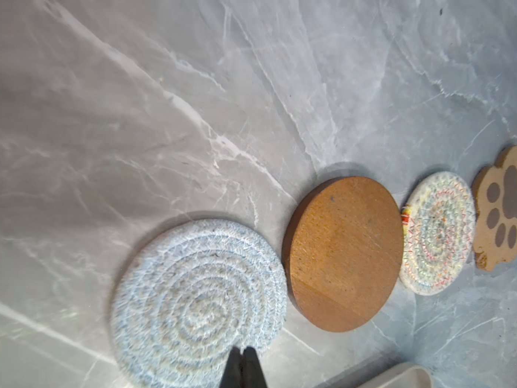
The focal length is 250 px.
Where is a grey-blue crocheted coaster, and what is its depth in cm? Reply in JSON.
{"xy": [201, 293], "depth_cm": 14.7}
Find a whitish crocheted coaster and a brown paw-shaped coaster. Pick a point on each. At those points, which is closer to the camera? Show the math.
Whitish crocheted coaster: at (439, 210), depth ≈ 22.5 cm
Brown paw-shaped coaster: at (503, 185), depth ≈ 26.2 cm
Compare the depths: 22.5 < 26.2
Closer: whitish crocheted coaster
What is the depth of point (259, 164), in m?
0.159
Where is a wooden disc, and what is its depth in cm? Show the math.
Location: (342, 247)
Edges: (334, 179), (352, 328)
Apparent span = √((352 − 334)² + (328 − 179)²) = 150 px
Real span ≈ 10.9 cm
Depth = focal length × real span ÷ apparent span = 250 × 10.9 ÷ 150 = 18.2 cm
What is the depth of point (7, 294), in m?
0.115
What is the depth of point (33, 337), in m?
0.121
